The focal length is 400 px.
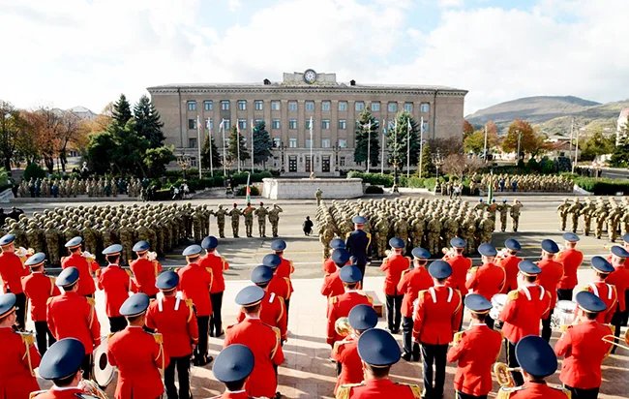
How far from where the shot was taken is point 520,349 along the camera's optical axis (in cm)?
338

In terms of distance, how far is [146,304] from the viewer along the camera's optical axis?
4.26 meters

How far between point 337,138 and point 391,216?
5555 cm

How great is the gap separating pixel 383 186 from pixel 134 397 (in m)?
41.8

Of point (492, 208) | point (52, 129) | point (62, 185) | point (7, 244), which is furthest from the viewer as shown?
point (52, 129)

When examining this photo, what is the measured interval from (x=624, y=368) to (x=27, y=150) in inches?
2476

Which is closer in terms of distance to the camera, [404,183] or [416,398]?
[416,398]

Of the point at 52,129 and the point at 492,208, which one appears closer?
the point at 492,208

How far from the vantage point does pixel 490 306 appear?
14.1 ft

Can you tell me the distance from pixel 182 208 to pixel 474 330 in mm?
14122

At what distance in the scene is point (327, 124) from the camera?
6781 centimetres

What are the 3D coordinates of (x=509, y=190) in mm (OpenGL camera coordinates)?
(18626, 878, -38500)

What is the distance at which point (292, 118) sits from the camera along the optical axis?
6781 centimetres

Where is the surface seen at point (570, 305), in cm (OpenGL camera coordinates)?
(431, -178, -679)

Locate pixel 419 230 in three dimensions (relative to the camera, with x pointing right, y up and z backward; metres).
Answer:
(3.48, -1.04, -13.35)

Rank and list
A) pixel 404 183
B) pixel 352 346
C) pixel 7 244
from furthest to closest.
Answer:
pixel 404 183 > pixel 7 244 > pixel 352 346

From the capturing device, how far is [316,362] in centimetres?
660

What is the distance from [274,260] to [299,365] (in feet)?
5.72

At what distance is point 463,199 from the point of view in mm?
34281

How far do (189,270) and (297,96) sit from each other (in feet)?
208

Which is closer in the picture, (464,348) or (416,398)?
(416,398)

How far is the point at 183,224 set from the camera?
634 inches

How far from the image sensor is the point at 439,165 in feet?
143
